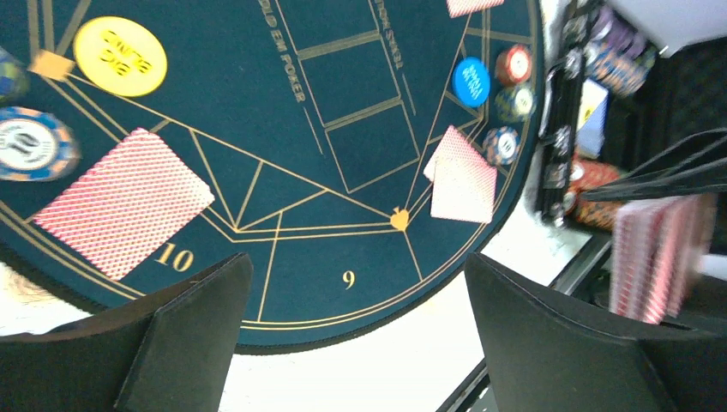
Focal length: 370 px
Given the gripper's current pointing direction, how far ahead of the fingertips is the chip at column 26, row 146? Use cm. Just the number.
7.6
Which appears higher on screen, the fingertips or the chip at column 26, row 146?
the chip at column 26, row 146
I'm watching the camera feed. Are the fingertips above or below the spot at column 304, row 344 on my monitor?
above
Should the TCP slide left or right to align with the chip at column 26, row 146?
left
